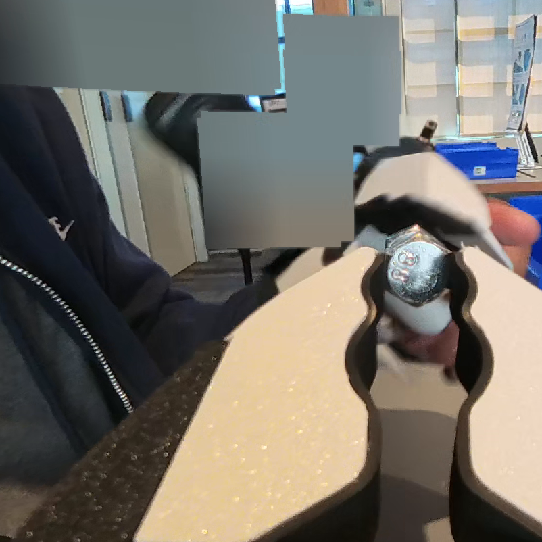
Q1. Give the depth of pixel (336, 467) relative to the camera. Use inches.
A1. Estimated at 2.8 inches.

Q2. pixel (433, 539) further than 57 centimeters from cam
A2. No.

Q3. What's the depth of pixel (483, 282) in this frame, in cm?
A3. Somewhere near 10.4 centimeters.

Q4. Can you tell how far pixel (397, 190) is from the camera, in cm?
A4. Approximately 18.6 centimeters.

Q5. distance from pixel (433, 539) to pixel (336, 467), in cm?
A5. Roughly 22.3 centimeters.

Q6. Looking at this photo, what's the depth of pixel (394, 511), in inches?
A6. I'd estimate 11.0 inches.

